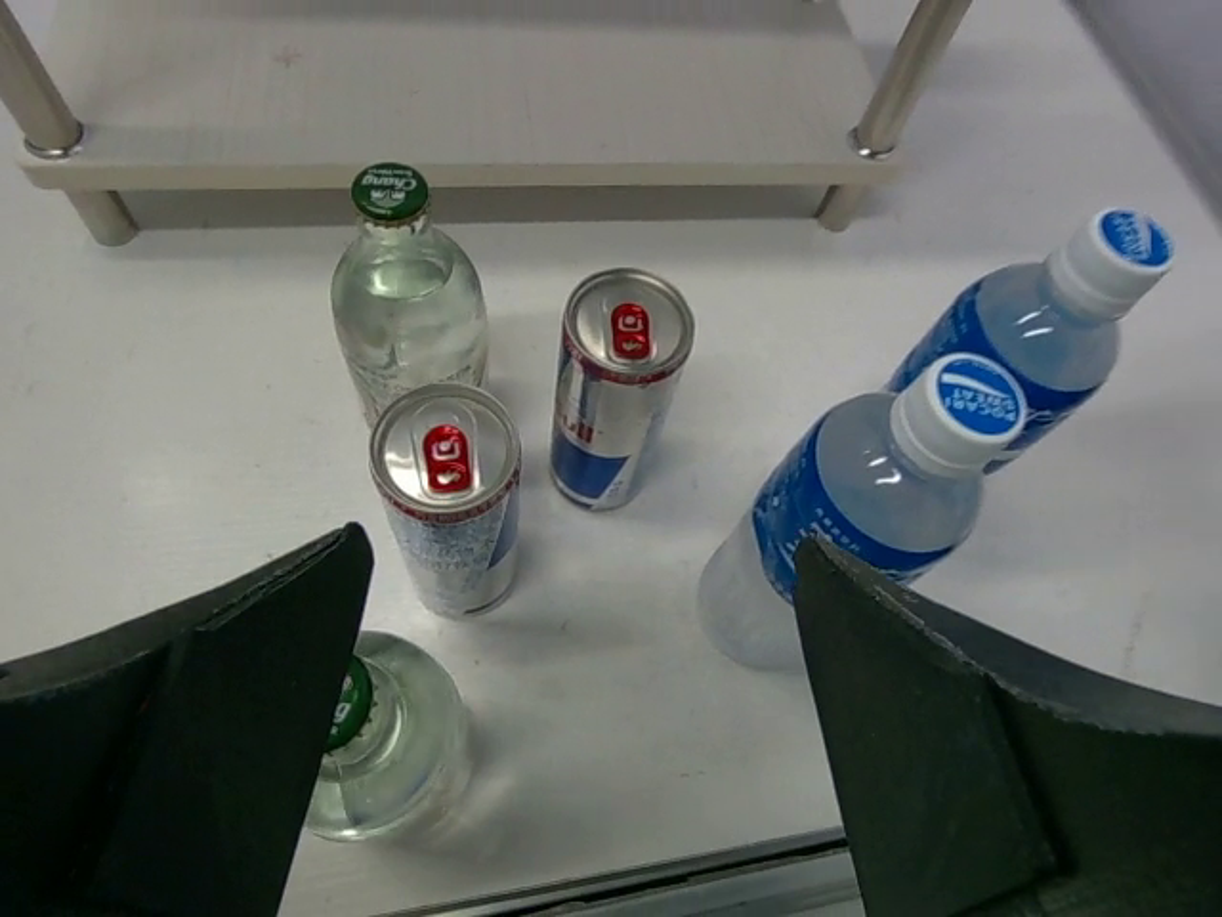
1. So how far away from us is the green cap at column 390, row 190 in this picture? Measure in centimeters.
26.2cm
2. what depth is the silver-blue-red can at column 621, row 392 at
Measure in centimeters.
29.5cm
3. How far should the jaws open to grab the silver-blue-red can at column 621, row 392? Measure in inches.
1.9in
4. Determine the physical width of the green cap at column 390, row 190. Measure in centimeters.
2.6cm
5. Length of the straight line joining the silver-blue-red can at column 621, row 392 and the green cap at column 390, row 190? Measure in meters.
0.112m
